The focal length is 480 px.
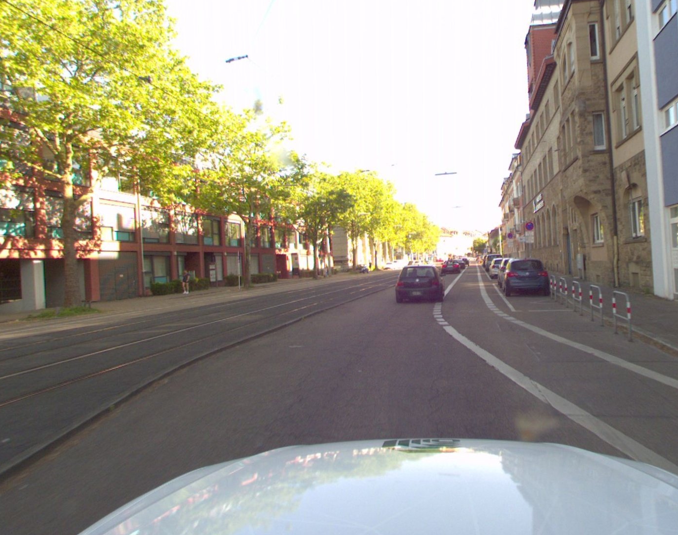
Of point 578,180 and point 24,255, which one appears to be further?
point 24,255

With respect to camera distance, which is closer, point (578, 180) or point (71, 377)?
point (71, 377)

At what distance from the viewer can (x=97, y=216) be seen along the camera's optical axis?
106ft

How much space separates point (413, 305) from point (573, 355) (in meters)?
8.68

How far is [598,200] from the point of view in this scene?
1743cm

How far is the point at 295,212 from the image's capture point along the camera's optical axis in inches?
2024

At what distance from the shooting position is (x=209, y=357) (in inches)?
330

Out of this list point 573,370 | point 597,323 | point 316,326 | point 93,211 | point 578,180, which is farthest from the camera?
point 93,211

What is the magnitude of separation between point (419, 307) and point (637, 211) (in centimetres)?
874

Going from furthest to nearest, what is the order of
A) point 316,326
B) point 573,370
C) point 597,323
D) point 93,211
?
point 93,211, point 316,326, point 597,323, point 573,370

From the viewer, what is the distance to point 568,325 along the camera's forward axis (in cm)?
966

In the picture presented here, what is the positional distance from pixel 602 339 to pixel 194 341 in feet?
25.1

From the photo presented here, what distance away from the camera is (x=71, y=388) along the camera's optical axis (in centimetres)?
657

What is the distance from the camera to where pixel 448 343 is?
8.32 m

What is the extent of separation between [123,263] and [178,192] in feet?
30.0

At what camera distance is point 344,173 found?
55.2 metres

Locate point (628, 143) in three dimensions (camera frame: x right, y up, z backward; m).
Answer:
(10.27, 4.32, -15.30)

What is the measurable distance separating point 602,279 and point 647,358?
14.4 metres

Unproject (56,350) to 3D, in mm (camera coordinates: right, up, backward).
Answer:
(-5347, -1581, -10354)

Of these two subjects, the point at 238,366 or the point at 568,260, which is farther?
the point at 568,260

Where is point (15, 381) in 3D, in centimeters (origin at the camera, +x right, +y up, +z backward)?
(-422, -150, -720)

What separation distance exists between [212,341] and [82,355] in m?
2.16

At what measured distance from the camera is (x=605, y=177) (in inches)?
680
